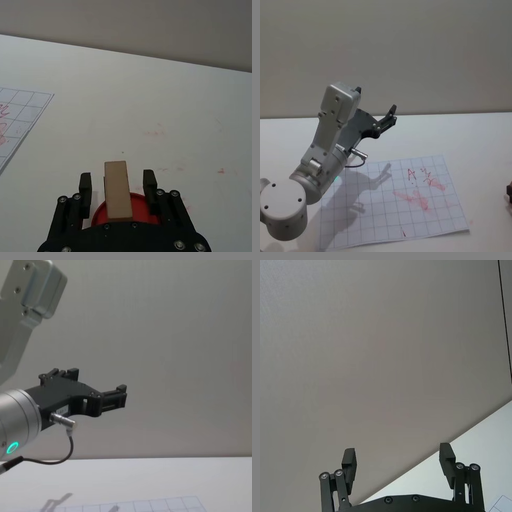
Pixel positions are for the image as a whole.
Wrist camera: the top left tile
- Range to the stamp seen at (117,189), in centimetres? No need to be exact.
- About 15cm.
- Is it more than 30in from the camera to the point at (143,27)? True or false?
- False.
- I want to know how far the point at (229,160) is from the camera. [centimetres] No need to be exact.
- About 23cm.
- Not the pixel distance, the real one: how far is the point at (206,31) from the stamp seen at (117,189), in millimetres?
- About 306mm.
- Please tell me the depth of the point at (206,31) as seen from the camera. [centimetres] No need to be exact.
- About 34cm.
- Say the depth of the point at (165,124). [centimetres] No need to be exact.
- About 27cm.
